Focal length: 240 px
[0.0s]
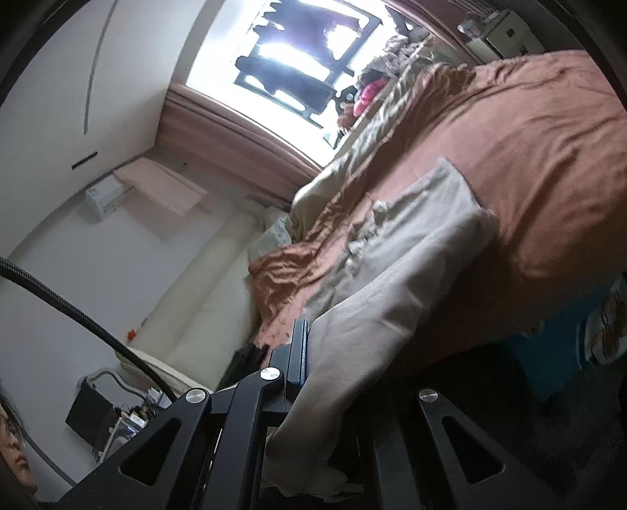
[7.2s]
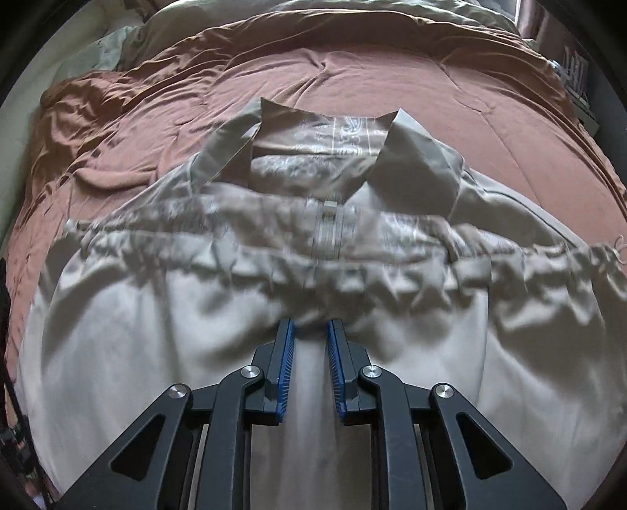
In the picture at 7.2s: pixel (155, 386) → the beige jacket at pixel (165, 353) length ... 23 millimetres.
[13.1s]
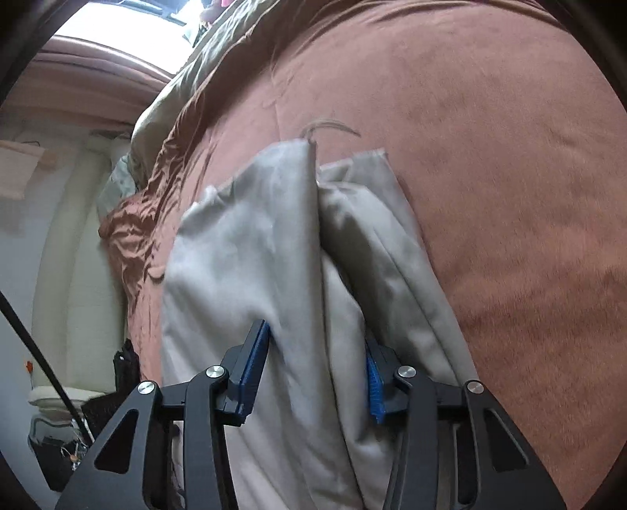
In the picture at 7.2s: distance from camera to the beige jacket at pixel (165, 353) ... 121 millimetres.
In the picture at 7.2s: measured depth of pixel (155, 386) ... 112 millimetres.
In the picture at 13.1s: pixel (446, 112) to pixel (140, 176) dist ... 1393 millimetres.
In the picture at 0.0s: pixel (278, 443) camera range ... 65 millimetres.
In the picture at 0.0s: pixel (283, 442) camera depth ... 64 millimetres.
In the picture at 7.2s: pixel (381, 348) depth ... 117 millimetres.
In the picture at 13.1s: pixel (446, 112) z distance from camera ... 124 millimetres.
